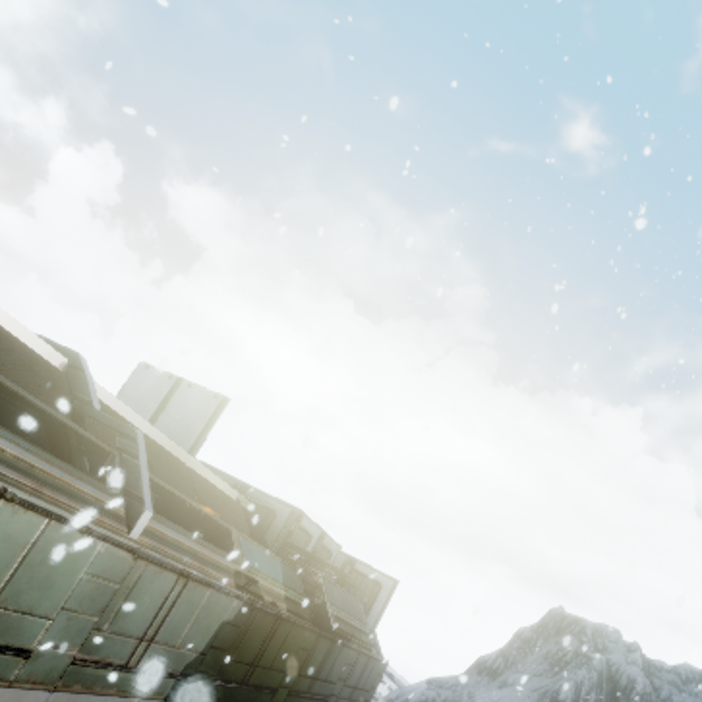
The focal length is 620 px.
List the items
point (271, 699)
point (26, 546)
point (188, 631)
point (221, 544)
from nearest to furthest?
point (26, 546)
point (188, 631)
point (271, 699)
point (221, 544)

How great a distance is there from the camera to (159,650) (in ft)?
28.1

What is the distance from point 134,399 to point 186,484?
7543 mm

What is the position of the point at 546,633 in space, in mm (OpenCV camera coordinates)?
(12180, 17740, 36220)

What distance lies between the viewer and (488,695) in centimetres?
3246

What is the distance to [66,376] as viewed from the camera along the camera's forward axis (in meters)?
9.60

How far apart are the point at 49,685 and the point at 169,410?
37.4 feet

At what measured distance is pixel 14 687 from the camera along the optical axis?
21.4 ft

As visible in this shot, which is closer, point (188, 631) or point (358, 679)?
point (188, 631)

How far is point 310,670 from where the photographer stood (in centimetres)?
1361

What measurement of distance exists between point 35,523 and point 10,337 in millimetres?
3367

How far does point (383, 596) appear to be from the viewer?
1818cm

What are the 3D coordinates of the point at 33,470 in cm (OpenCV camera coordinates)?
(-338, 134, 665)

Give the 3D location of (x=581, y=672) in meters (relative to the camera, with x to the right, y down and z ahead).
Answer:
(12.64, 17.74, 31.60)

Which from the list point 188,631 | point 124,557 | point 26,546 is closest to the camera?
point 26,546

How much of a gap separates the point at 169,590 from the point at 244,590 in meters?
2.59

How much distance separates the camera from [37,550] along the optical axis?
6343 millimetres

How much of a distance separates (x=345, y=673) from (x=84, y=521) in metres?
11.5

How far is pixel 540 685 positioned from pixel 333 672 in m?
23.6

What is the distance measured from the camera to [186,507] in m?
15.6

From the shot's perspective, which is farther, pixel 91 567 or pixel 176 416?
pixel 176 416

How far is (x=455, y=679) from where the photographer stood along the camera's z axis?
35.7 metres

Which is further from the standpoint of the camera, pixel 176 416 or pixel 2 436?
pixel 176 416
